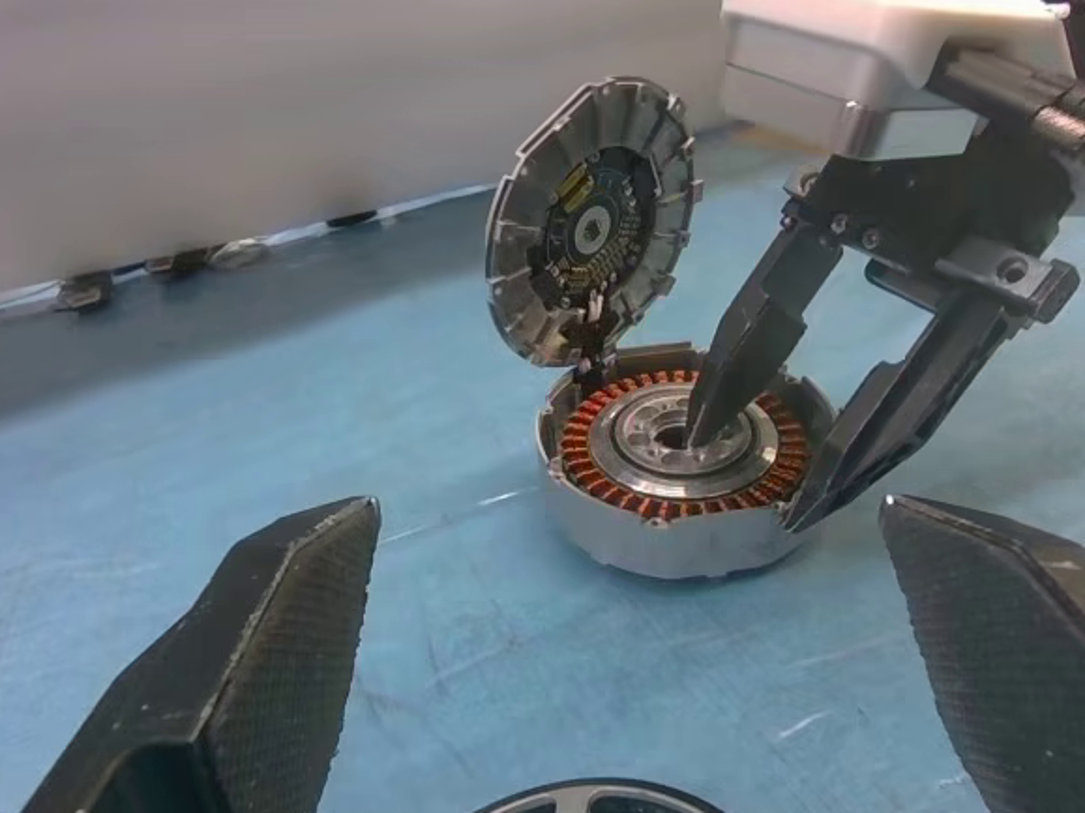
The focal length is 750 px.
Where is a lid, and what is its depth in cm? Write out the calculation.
Pixel: (589, 220)
Opposite edges: (542, 364), (638, 78)
Size in the image = sqrt((638 - 542)^2 + (364 - 78)^2) = 302 px
Physical size ≈ 8.7 cm
Depth = focal length * physical size / size in the image = 750 * 8.7 / 302 = 21.6 cm
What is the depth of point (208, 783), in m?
0.060
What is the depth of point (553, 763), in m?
0.177
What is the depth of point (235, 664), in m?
0.065
